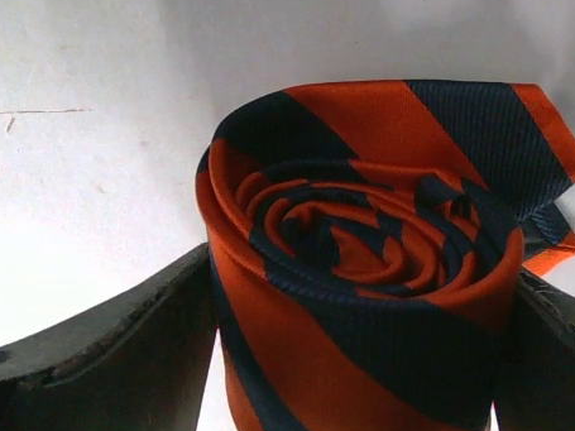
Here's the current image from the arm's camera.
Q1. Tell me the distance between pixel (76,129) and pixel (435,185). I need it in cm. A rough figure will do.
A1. Approx. 12 centimetres

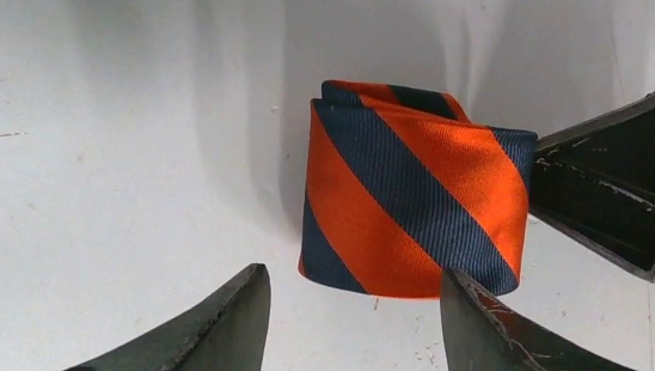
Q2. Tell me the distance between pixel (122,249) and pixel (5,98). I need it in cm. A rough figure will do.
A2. Approx. 7 centimetres

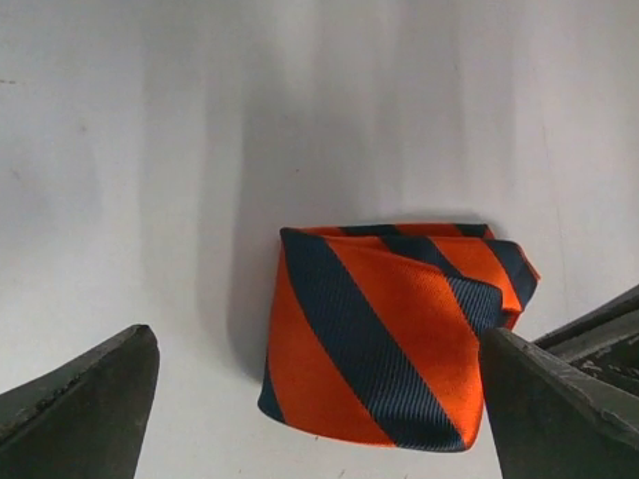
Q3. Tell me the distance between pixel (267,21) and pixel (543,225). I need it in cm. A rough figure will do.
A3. Approx. 19 centimetres

